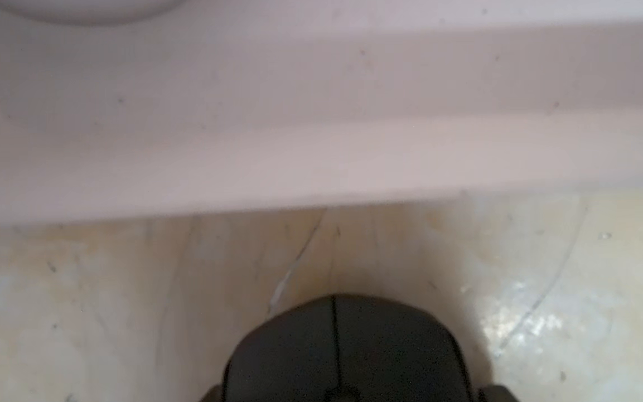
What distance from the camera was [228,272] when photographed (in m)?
0.094

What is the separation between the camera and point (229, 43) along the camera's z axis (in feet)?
0.263

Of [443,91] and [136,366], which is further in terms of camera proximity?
[136,366]

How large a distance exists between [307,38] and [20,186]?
2.89 inches

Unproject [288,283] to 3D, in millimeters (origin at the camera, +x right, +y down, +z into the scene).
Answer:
(-7, 19, 93)

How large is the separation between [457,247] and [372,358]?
3.1 cm

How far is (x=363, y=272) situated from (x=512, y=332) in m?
0.040

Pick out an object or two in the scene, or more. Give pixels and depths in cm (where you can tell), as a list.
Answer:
- storage box (335,155)
- black mouse (346,347): 7.9 cm

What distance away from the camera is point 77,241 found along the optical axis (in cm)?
9.5

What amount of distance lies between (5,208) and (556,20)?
0.129 m

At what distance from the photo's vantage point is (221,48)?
0.081m

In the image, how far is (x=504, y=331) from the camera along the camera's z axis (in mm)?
90

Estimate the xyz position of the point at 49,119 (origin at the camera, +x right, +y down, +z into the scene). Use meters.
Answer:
(-0.059, -0.017, 0.087)

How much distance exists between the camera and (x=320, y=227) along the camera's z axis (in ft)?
0.293

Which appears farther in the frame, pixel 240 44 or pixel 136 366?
pixel 136 366

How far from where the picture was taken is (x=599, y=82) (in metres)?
0.075

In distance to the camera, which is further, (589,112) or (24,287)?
(24,287)

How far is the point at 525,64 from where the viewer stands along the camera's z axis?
2.96 inches
